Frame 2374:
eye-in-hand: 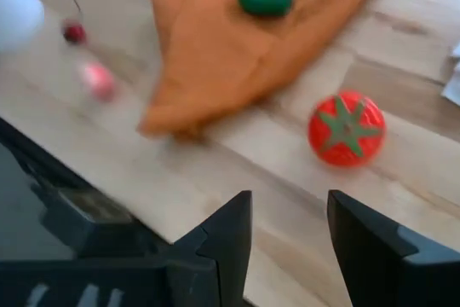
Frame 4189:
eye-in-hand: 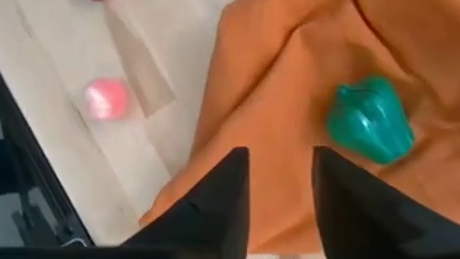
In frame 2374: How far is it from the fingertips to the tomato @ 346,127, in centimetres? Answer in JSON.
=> {"answer_cm": 9.1}
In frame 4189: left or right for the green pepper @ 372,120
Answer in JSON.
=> {"answer": "right"}
